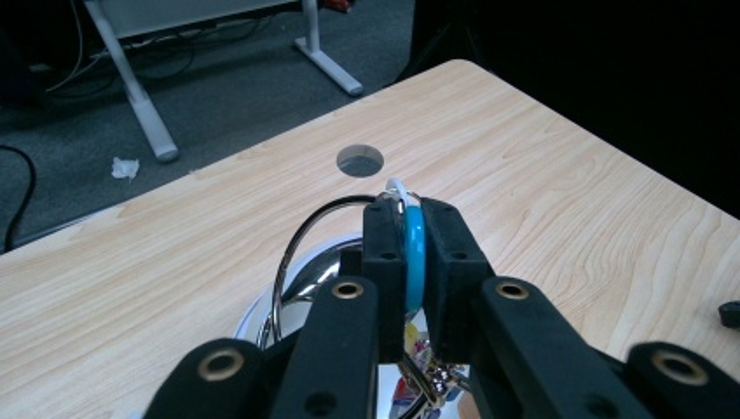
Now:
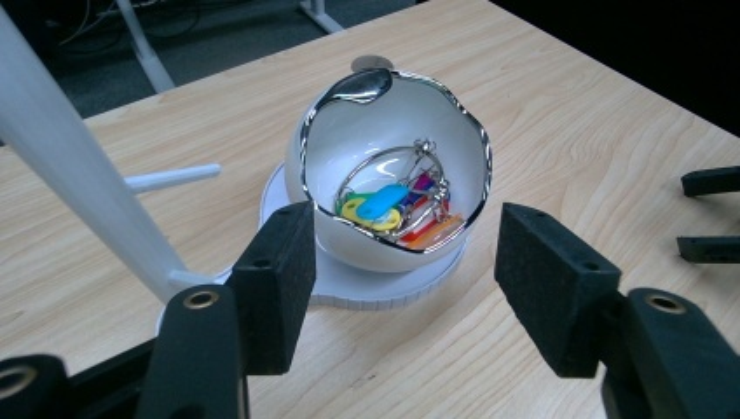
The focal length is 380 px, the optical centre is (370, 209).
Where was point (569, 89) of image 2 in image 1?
[580, 182]
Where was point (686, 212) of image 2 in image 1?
[728, 350]
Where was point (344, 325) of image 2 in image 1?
out of view
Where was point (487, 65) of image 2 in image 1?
[487, 153]
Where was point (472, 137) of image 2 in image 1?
hidden
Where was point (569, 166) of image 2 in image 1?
[586, 288]
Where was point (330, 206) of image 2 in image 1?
hidden
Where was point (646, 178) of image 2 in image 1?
[675, 302]
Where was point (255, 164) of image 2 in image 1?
[223, 301]
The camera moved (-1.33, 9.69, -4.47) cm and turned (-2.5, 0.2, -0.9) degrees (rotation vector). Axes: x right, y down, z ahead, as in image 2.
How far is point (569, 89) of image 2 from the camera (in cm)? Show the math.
Match in image 1: (580, 182)
Lens distortion: small
With the camera's turn undone = (580, 182) rotated by (2.5, -0.2, 0.9) degrees = (580, 169)
Parallax in y = 169 - 89 = 80 px
Pixels from centre = 169 - 209 = -40 px
Depth = (focal length * move down - pixels from centre * move ahead) / parallax = (380 * 9.69 - (-40) * (-4.47)) / 80 = (3682.2 - 178.8) / 80 = 3503.4 / 80 = 43.8 cm
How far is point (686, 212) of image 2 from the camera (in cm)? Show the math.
Match in image 1: (728, 350)
Lens distortion: small
With the camera's turn undone = (728, 350) rotated by (2.5, -0.2, 0.9) degrees = (718, 336)
Parallax in y = 336 - 212 = 124 px
Pixels from centre = 336 - 209 = 127 px
Depth = (focal length * move down - pixels from centre * move ahead) / parallax = (380 * 9.69 - 127 * (-4.47)) / 124 = (3682.2 - (-567.69)) / 124 = 4249.89 / 124 = 34.3 cm
